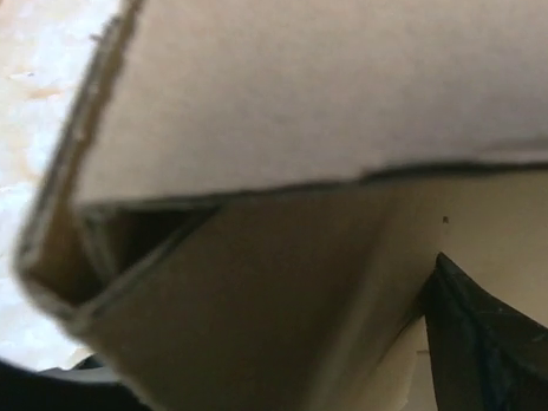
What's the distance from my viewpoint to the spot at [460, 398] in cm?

about 9.3 centimetres

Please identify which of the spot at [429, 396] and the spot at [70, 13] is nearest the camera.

the spot at [429, 396]

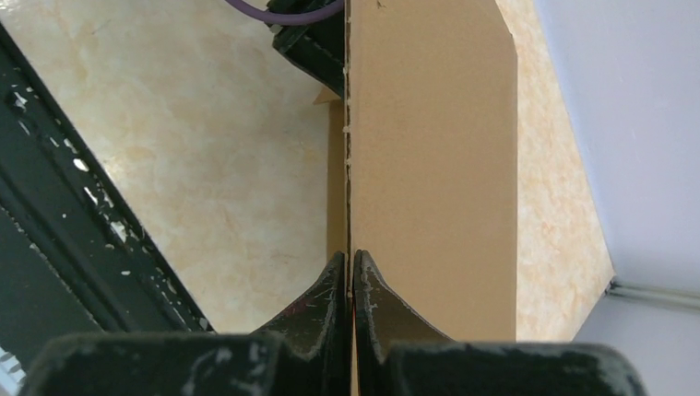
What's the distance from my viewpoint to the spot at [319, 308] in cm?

about 9.0 centimetres

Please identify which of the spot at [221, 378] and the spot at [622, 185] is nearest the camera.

the spot at [221, 378]

